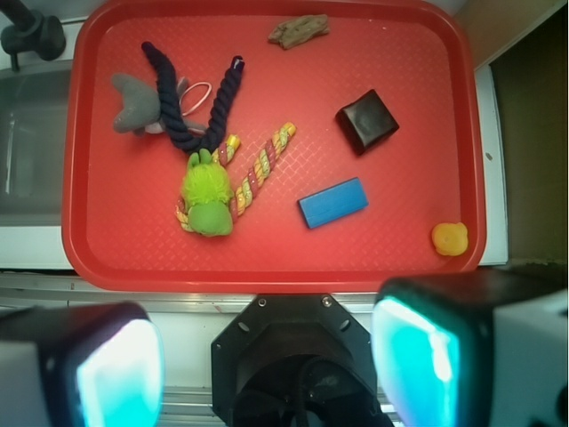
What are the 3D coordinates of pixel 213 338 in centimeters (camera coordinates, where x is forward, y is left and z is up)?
(27.8, 5.4, -11.5)

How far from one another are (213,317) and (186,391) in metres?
0.077

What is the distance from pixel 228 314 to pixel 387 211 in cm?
18.6

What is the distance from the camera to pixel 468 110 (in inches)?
11.26

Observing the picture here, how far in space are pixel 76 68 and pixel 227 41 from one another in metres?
0.153

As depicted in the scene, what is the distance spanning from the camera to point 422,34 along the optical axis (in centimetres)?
30.4

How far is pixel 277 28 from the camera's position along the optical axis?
0.291 m

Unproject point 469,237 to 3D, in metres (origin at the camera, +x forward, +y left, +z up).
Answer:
(0.281, -0.198, -0.020)

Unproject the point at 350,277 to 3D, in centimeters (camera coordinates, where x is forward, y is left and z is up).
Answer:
(27.7, -7.6, -5.7)

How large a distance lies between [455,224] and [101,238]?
340 mm

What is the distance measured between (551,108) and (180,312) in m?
0.397

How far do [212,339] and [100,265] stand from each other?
0.420ft

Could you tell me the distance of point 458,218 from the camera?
0.293 meters

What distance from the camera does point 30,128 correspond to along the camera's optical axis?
28.5 centimetres

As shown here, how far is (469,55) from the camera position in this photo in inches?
11.40

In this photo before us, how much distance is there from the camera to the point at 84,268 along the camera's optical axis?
264 mm

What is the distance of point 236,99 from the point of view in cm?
29.0

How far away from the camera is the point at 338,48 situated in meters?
0.298
